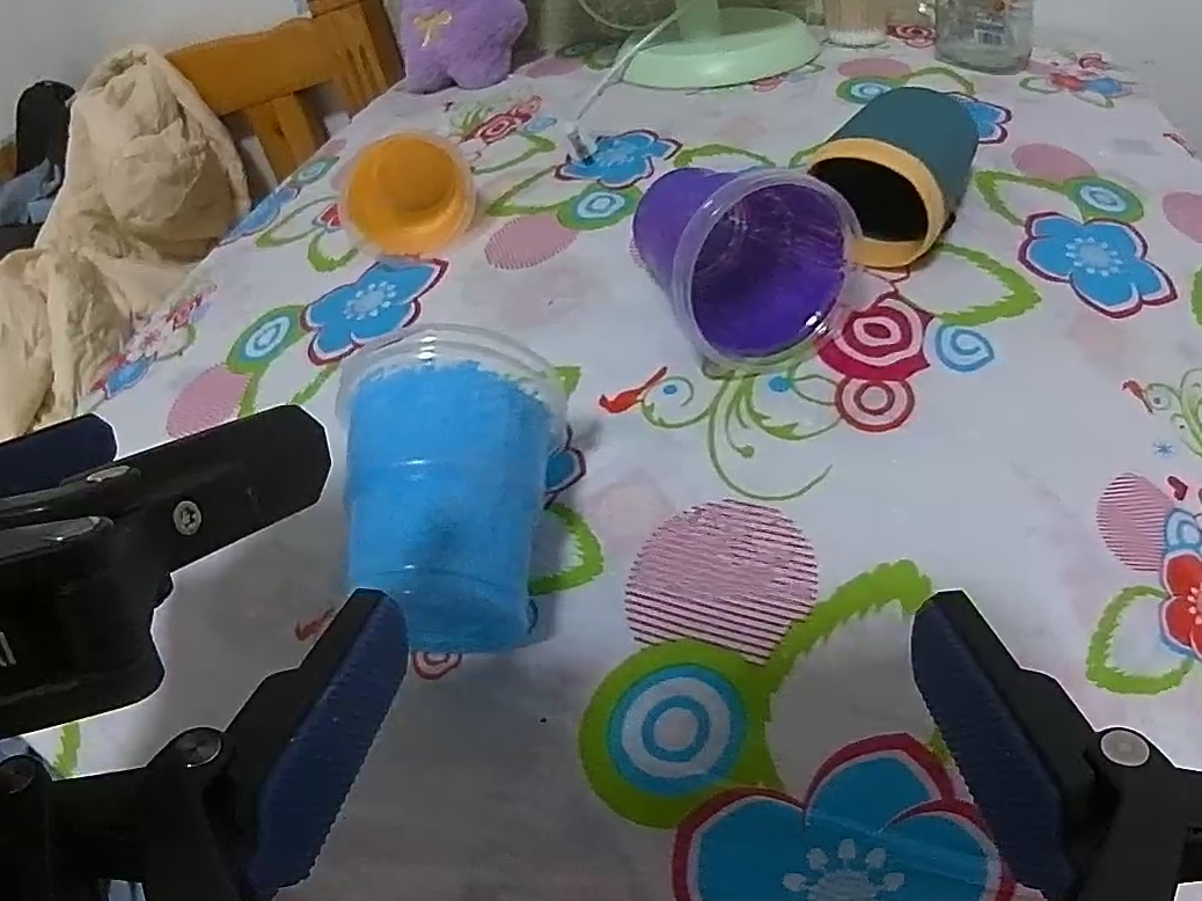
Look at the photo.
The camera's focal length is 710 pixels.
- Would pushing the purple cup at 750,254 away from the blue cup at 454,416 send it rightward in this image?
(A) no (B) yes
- (B)
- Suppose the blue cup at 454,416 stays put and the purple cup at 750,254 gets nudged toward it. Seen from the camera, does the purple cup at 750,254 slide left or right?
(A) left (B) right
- (A)
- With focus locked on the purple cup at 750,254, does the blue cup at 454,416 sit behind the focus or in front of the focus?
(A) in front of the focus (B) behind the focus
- (A)
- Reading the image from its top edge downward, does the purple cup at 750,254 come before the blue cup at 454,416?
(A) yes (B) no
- (A)
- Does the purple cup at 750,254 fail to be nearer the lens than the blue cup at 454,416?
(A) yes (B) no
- (A)
